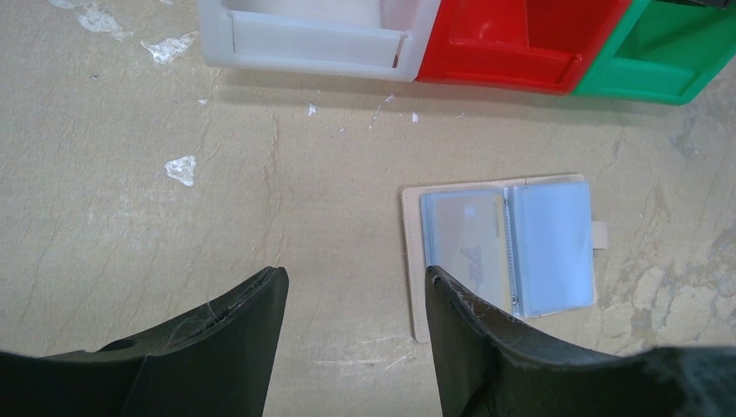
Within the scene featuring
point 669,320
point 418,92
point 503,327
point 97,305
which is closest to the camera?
point 503,327

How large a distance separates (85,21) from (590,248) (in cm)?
35.2

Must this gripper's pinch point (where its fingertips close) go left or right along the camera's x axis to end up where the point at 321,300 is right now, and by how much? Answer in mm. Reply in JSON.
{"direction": "left", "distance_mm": 25}

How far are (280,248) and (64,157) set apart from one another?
12.2 centimetres

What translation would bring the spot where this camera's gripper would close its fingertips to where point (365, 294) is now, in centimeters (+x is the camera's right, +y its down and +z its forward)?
(0.3, 2.8, 9.3)

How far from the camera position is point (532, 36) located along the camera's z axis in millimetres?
283

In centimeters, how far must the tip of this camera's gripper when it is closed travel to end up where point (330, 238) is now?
9.0

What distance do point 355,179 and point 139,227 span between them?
12.7 centimetres

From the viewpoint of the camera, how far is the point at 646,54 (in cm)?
31.9

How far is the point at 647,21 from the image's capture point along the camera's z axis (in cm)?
31.8

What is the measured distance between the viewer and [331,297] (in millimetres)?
234

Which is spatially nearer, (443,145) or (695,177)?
(443,145)

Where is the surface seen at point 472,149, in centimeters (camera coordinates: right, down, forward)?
(7.2, -4.5, 27.0)

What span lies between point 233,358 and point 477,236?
198mm

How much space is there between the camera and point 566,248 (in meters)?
0.274

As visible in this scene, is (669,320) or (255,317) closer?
(255,317)

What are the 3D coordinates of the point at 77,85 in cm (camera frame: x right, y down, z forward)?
(-15.8, -6.7, 19.7)

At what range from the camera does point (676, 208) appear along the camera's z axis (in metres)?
0.333

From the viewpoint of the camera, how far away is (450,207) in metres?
0.253

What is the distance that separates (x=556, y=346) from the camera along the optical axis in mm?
72

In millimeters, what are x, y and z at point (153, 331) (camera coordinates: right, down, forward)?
(-49, 26, 82)

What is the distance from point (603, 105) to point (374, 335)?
267 mm

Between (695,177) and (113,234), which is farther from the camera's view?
(695,177)

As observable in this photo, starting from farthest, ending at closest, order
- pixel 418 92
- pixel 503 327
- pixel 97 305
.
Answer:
pixel 418 92 > pixel 97 305 > pixel 503 327

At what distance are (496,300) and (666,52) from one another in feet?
0.824

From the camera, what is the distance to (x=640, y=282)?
1.036 ft

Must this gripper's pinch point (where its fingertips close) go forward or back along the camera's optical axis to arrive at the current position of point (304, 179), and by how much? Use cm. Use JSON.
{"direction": "forward", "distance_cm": 8.4}
